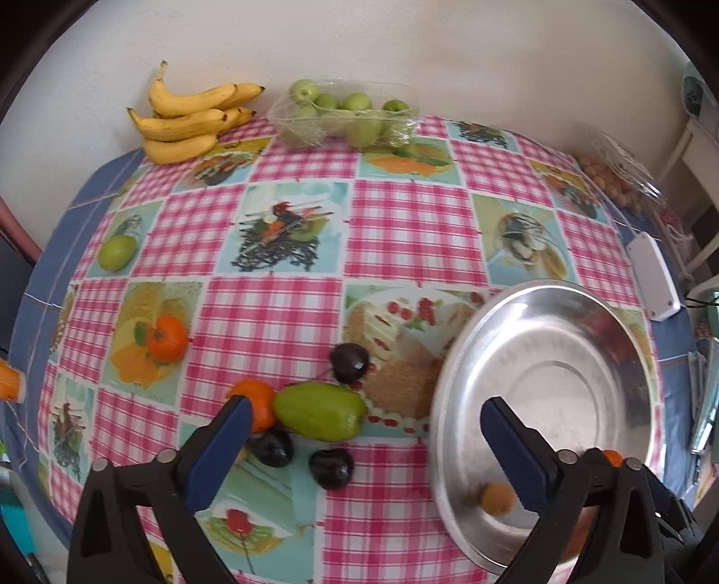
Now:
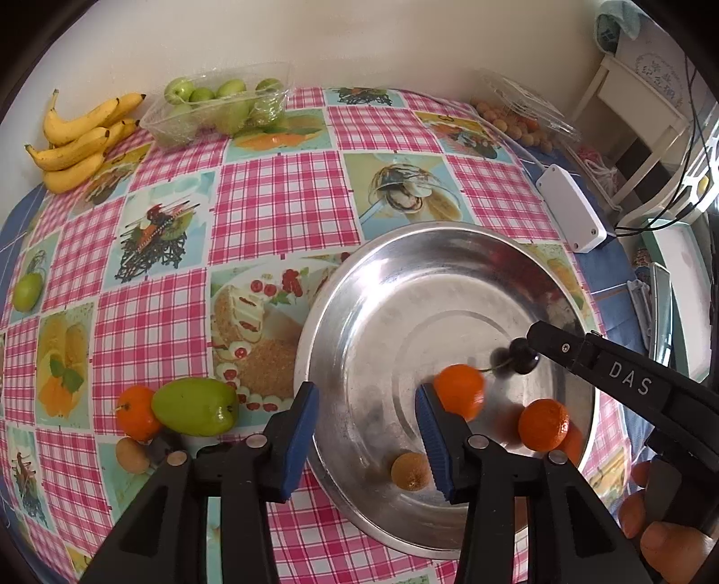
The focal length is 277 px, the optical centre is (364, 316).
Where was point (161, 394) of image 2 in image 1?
[289, 394]
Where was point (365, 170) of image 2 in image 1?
[490, 213]
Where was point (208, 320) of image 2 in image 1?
[340, 329]
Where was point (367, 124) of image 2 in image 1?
[489, 166]
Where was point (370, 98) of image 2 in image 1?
[487, 138]
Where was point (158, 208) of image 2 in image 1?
[286, 205]
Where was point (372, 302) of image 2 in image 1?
[496, 343]
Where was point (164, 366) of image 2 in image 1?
[284, 365]
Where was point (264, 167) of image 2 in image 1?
[397, 190]
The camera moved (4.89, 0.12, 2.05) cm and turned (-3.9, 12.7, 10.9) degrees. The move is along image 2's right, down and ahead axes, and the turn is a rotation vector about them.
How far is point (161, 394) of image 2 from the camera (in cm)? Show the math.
In image 1: (289, 394)
Lens distortion: too large to triangulate
Estimated depth ≈ 12.2 cm
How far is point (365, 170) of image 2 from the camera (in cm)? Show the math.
In image 1: (490, 213)
Lens distortion: too large to triangulate
Estimated depth ≈ 24.0 cm
